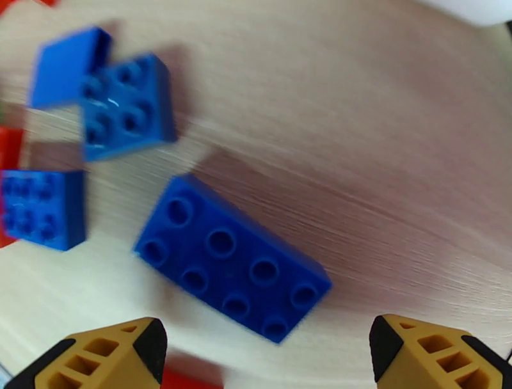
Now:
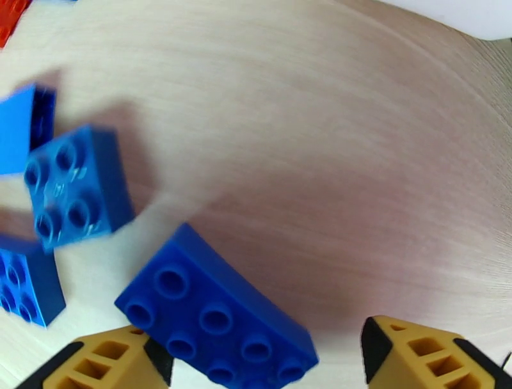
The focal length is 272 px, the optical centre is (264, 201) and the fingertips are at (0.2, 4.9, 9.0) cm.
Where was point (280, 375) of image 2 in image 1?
[294, 299]
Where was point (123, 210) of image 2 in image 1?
[168, 130]
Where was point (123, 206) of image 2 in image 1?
[169, 127]
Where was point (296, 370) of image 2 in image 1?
[310, 293]
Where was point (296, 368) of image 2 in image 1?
[309, 289]
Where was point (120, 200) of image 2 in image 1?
[167, 120]
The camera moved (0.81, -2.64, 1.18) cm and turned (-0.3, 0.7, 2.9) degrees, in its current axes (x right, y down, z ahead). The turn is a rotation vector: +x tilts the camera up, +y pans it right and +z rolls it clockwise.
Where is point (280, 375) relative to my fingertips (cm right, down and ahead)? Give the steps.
In image 1: (294, 299)
Lens distortion: too large to triangulate
Depth by eye ≈ 7.3 cm
Right of the camera ≈ 0.5 cm
Down from the camera ≈ 5.6 cm
Offset = (right, down, depth) - fingertips = (0.5, 5.6, 7.3) - (0.2, 4.9, 9.0) = (0.3, 0.7, -1.7) cm
Between the fingers? yes
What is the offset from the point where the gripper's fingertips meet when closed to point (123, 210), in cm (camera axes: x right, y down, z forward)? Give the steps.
In image 1: (168, 130)
Lens distortion: too large to triangulate
Depth by eye ≈ 7.5 cm
Right of the camera ≈ -4.4 cm
Down from the camera ≈ 0.3 cm
Offset = (right, down, depth) - fingertips = (-4.4, 0.3, 7.5) - (0.2, 4.9, 9.0) = (-4.6, -4.6, -1.5) cm
Between the fingers? no
